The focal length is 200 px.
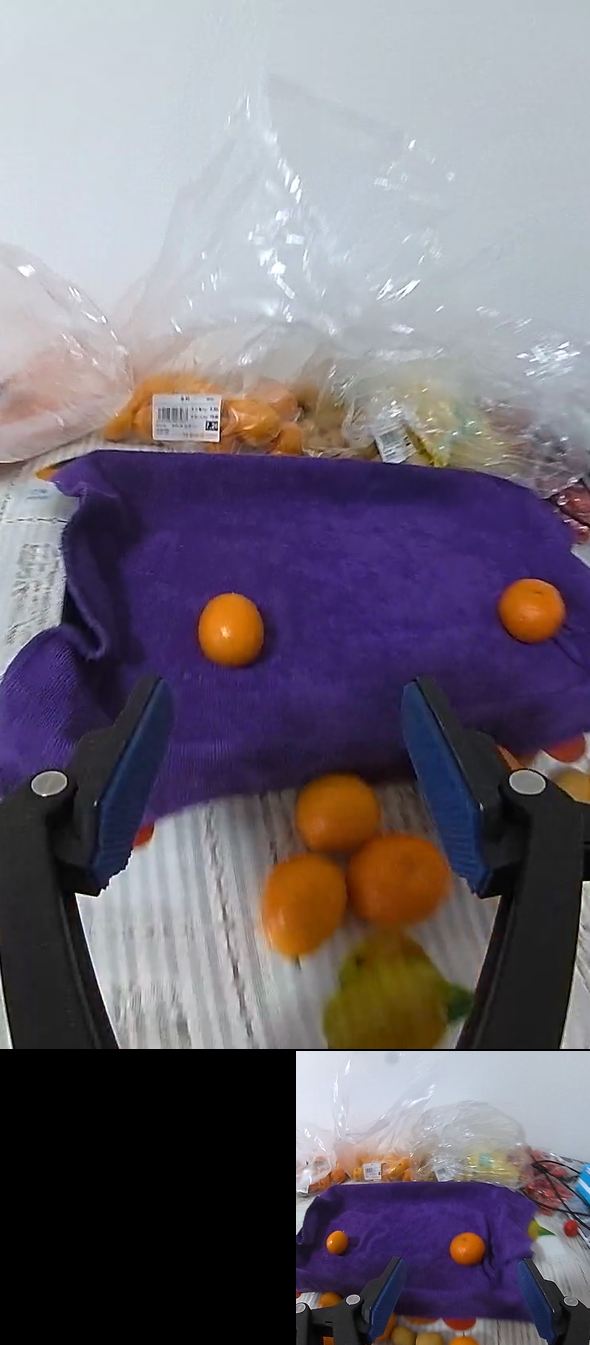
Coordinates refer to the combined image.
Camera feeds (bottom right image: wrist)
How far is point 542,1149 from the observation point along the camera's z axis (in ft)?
1.503

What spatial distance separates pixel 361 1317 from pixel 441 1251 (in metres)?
0.197

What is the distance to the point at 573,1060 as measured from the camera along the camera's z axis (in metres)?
0.308

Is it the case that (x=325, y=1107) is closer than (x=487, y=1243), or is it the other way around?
(x=487, y=1243)

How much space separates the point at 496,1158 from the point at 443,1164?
0.303ft

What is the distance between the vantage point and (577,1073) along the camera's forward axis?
325 millimetres

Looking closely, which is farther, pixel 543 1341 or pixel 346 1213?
pixel 346 1213

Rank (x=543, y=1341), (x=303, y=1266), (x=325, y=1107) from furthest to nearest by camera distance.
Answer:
(x=325, y=1107)
(x=303, y=1266)
(x=543, y=1341)

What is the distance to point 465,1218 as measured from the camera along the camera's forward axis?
0.308 m

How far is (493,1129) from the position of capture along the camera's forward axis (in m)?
0.225

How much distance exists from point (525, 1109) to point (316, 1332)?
512mm

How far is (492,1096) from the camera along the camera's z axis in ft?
1.340

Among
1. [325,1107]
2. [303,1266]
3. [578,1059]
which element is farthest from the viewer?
[325,1107]

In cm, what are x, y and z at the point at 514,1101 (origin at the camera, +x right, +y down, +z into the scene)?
(16.2, -23.1, 40.6)

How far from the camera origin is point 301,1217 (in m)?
0.349

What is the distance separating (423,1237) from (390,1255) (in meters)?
0.056

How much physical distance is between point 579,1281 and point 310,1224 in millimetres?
415

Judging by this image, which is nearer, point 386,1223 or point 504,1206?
point 504,1206

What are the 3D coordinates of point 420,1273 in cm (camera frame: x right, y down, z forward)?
(-3.0, 9.3, 23.2)

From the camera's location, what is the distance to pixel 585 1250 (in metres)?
0.234

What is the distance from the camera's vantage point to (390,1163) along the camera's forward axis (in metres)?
0.400

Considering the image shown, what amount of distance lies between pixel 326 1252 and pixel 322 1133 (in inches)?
9.30

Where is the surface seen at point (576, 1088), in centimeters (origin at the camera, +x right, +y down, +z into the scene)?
(31.6, -27.8, 35.0)
